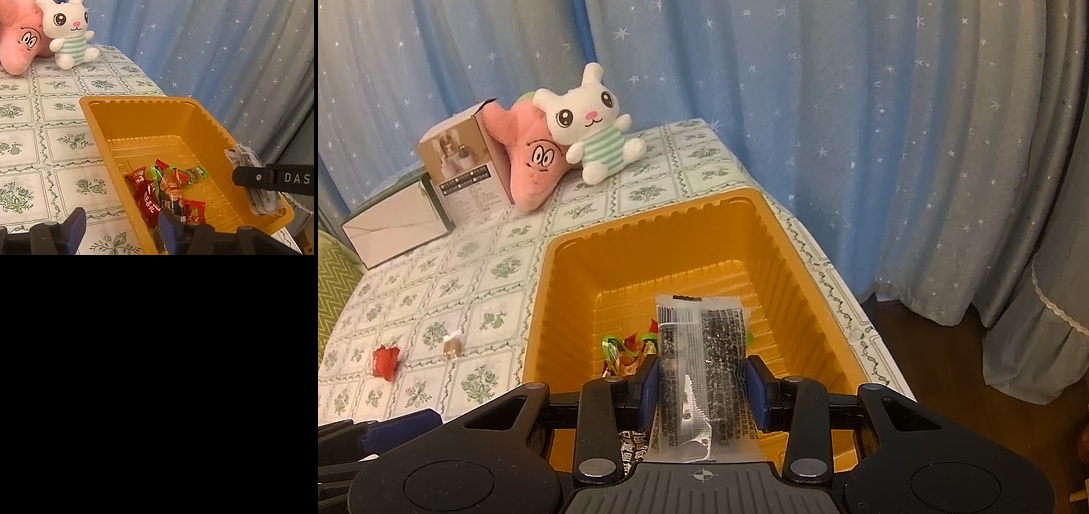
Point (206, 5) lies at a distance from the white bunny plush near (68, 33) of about 53 cm.
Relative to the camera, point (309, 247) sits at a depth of 103 cm.
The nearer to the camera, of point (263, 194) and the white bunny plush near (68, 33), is point (263, 194).
